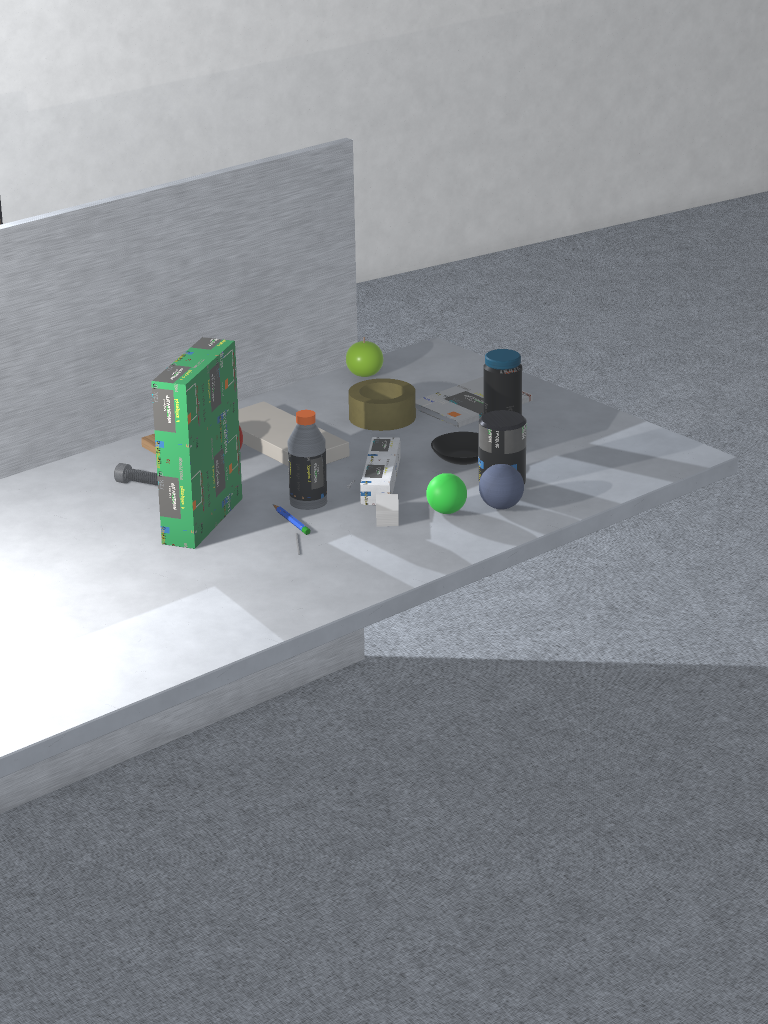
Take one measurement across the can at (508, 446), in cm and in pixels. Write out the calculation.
Real size ≈ 7.3 cm
Endpoints: (479, 446), (525, 447)
Size in the image = √((525 - 479)² + (447 - 446)²) = 46 px
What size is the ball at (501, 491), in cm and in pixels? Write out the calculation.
Real size ≈ 6.7 cm
Endpoints: (501, 464), (501, 508)
Size in the image = 508 - 464 = 44 px
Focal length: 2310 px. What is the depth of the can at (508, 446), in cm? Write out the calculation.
Distance from the camera = focal length × real size / size in the image = 2310 × 7.3 / 46 = 366.6 cm
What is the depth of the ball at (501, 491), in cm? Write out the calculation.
Distance from the camera = focal length × real size / size in the image = 2310 × 6.7 / 44 = 351.8 cm
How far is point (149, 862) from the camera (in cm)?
406.4
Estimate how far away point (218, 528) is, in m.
3.500
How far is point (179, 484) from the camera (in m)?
3.398
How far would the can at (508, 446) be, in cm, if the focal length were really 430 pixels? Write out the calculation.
Distance from the camera = focal length × real size / size in the image = 430 × 7.3 / 46 = 68.2 cm
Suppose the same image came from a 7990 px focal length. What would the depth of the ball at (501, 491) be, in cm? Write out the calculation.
Distance from the camera = focal length × real size / size in the image = 7990 × 6.7 / 44 = 1216.7 cm
